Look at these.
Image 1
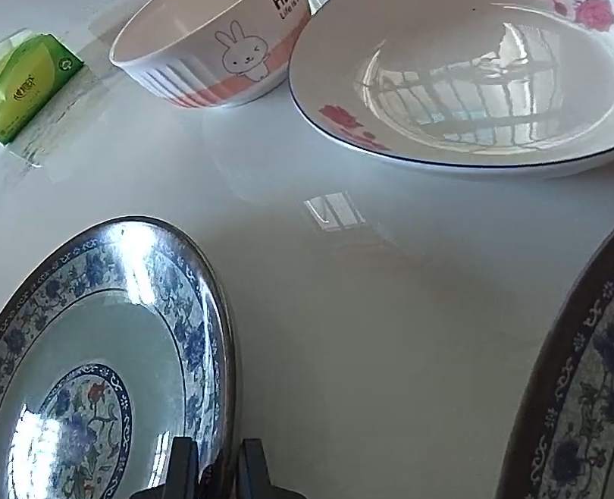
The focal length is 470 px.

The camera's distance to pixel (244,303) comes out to 17cm.
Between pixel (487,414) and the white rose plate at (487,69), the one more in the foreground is pixel (487,414).
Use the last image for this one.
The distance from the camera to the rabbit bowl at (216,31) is 19cm.
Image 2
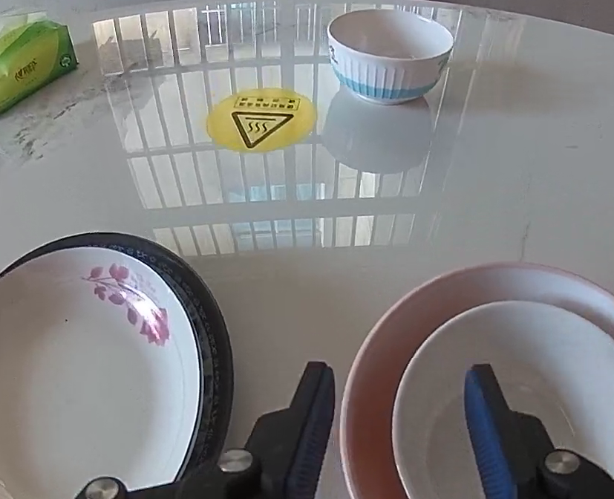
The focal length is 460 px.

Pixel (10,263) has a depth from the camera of 30cm.
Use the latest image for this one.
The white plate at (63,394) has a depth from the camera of 22cm.
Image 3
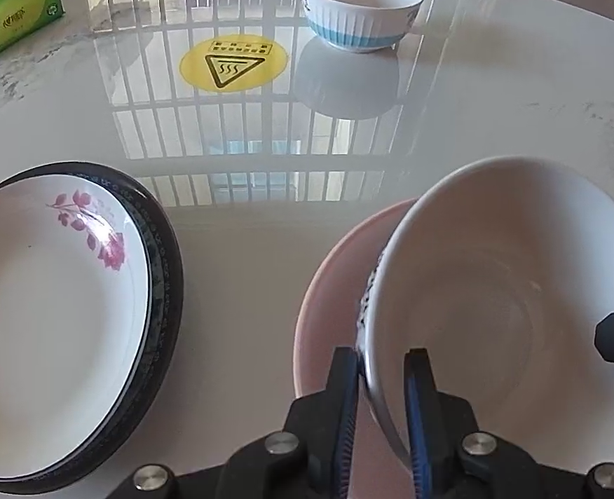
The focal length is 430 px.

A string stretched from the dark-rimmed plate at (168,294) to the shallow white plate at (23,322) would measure 10cm.
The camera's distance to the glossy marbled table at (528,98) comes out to 36cm.
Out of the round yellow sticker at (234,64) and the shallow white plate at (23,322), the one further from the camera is the round yellow sticker.
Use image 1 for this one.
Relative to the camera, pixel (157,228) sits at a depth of 17cm.
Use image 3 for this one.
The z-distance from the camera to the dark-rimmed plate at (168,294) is 19cm.
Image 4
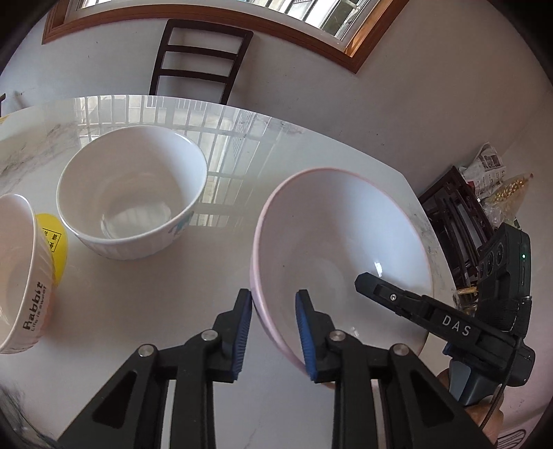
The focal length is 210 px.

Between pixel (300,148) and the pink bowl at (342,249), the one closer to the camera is the pink bowl at (342,249).
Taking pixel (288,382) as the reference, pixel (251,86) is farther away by 60cm.
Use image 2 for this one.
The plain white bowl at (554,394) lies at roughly 17cm from the camera.
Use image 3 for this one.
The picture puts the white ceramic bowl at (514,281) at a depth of 16cm.
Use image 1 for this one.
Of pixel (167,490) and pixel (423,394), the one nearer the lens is pixel (167,490).
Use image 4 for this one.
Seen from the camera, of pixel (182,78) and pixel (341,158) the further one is pixel (182,78).
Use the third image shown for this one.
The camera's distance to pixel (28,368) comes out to 19cm.
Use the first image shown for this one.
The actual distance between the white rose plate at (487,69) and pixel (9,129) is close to 48cm.
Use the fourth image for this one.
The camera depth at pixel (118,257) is 10cm.
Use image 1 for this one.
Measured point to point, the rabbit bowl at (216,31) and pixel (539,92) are 14cm apart.
